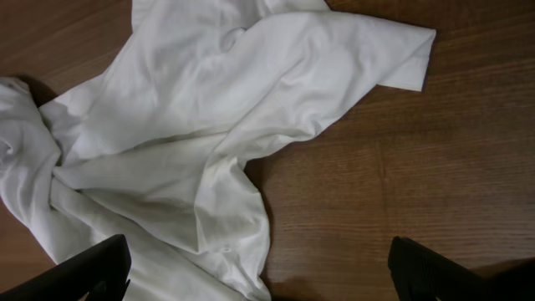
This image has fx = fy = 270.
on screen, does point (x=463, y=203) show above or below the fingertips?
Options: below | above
above
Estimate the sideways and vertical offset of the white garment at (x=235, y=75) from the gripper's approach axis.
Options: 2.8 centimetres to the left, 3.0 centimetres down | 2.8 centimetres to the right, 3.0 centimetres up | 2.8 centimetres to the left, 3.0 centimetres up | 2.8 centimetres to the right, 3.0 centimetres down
2.8 centimetres to the left, 3.0 centimetres up
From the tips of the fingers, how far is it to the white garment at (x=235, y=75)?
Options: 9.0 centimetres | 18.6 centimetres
18.6 centimetres
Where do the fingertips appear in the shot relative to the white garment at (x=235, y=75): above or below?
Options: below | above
below
